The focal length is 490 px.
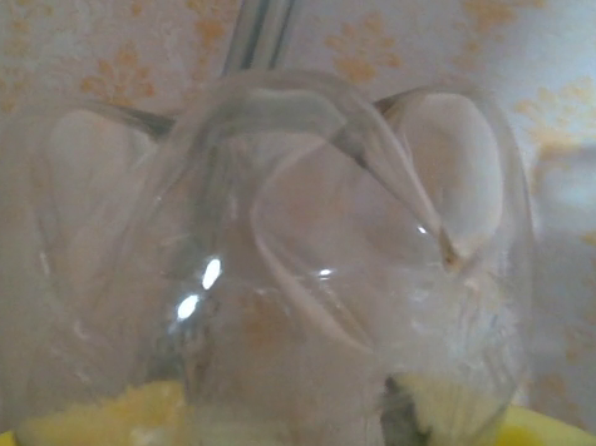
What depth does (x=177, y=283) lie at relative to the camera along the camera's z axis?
199mm

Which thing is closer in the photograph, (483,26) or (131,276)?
(131,276)

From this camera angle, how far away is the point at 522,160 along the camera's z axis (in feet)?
1.086

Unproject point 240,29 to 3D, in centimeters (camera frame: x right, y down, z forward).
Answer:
(-4.2, -14.0, 35.4)

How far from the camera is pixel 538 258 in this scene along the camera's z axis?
33.6cm

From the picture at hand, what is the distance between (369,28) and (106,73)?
0.626 ft

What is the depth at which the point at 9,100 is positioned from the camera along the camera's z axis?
23.7 centimetres

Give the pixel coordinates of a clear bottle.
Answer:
(261, 267)

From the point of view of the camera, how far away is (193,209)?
212mm

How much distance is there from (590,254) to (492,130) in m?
0.101

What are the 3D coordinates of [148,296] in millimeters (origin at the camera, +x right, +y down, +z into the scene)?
(-59, 29, 194)

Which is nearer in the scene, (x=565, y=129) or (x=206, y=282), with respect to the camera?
(x=206, y=282)

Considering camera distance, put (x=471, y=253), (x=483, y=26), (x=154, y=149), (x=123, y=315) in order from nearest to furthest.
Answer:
(x=123, y=315), (x=154, y=149), (x=471, y=253), (x=483, y=26)

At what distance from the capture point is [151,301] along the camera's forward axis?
0.635 ft

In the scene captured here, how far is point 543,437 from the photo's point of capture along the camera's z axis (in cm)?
6.8

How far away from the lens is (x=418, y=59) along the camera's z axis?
1.147 feet

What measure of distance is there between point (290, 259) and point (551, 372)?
0.234m
